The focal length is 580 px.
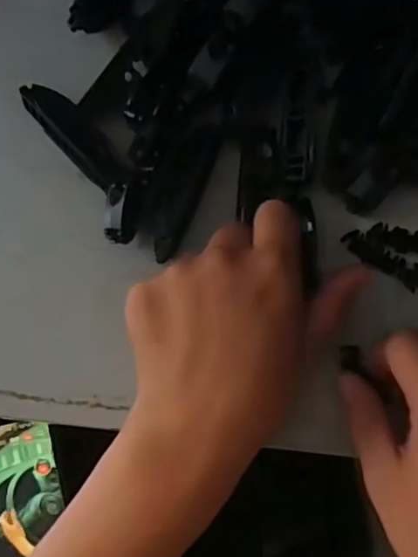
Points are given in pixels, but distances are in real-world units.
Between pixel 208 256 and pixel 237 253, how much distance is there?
0.01 m

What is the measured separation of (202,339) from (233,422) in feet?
0.12

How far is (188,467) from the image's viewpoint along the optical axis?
225mm

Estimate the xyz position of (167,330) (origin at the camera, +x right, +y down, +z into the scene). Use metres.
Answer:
(-0.017, 0.021, 0.238)

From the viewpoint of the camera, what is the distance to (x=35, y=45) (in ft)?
1.13

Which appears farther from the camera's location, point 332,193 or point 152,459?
point 332,193

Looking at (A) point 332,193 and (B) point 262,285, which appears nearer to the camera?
(B) point 262,285

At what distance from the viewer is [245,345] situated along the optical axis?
9.21 inches

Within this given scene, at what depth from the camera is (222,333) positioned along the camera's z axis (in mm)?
234

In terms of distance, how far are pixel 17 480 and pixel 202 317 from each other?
0.21 m

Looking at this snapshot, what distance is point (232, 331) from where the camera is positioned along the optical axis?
23.4cm

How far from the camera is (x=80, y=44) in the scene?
1.139 ft

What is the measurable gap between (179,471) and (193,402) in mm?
28

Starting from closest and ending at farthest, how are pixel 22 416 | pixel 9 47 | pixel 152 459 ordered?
1. pixel 152 459
2. pixel 22 416
3. pixel 9 47

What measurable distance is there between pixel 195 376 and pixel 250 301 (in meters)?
0.04

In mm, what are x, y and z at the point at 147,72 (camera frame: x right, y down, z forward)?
(-34, -111, 321)

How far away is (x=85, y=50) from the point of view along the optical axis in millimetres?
348

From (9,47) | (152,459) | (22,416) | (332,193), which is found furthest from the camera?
(9,47)

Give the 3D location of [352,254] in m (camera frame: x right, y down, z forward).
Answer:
(0.075, -0.012, 0.309)

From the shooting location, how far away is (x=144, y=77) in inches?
12.62

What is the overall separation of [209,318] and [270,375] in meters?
0.04

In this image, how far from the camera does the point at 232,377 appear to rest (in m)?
0.23

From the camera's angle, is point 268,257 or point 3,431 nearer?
point 268,257
